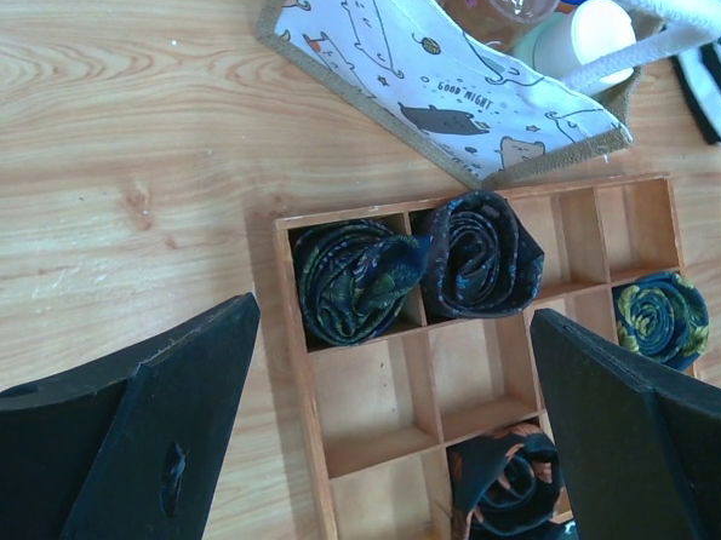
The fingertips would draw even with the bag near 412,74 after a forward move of 7.0 inches.
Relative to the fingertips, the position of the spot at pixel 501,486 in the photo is lower.
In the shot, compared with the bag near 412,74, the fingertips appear lower.
